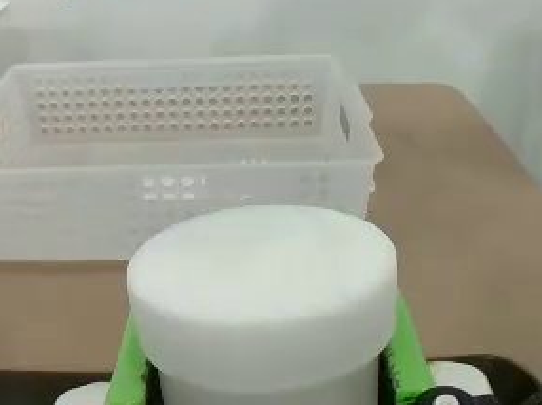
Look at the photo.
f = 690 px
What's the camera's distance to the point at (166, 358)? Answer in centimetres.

12.3 cm, roughly.

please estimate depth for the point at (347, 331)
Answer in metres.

About 0.120 m.

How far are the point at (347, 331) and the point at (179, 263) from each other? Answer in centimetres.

It's about 3.6 cm.

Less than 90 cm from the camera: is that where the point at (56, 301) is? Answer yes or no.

Yes

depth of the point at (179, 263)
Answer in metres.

The point at (179, 263) sits about 0.133 m away.

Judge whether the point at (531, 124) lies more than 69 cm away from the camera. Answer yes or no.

Yes

